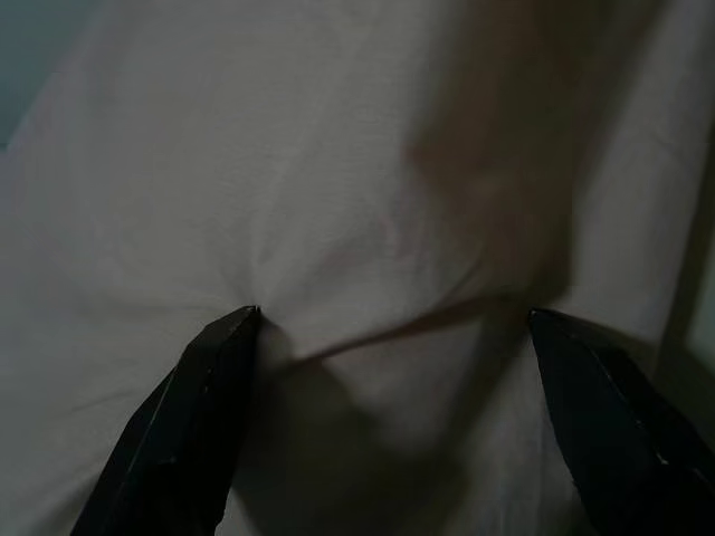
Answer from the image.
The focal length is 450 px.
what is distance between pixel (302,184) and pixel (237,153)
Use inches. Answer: 1.1 inches.
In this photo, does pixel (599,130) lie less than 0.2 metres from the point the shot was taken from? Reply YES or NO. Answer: YES.
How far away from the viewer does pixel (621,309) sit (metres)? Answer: 0.103 metres.
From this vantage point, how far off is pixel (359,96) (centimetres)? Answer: 9.0 centimetres.
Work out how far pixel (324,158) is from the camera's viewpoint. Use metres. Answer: 0.095 metres.
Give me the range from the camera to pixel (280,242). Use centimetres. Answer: 10.3 centimetres.
